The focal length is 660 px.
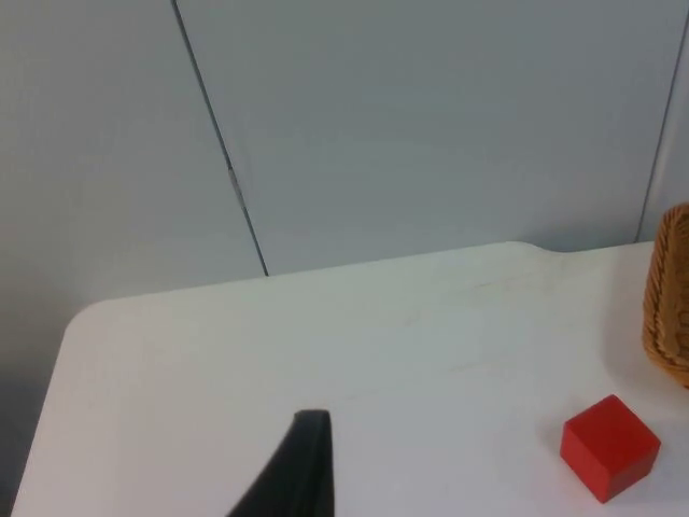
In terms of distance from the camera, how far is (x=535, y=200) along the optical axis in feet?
2.171

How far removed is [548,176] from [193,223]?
0.347 m

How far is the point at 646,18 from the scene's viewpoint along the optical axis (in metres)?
0.526

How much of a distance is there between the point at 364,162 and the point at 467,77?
11.8 centimetres

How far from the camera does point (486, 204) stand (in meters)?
0.660

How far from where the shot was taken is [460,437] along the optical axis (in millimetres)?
548

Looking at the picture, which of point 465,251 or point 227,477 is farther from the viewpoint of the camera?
point 465,251

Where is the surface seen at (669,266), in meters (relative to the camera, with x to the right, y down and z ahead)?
(0.278, -0.003, 0.578)

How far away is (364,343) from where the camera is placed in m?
0.632

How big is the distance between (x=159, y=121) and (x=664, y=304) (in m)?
0.447

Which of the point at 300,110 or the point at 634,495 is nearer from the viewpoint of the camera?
the point at 634,495

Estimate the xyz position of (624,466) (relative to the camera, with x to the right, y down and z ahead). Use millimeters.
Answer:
(191, 135, 460)

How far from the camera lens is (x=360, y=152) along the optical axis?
599 millimetres

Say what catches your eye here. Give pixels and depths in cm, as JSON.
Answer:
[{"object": "red cube", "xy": [609, 446], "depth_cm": 47.2}]

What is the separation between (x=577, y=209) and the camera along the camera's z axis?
67.5 cm

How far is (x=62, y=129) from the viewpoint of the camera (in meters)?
0.556

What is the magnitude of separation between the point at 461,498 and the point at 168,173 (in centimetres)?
37.2

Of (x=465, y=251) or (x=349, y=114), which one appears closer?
(x=349, y=114)
